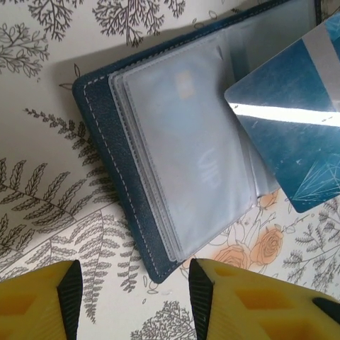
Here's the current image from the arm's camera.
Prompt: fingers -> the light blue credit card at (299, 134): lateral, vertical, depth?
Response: Should be 8.0 cm right, 2.9 cm up and 5.8 cm forward.

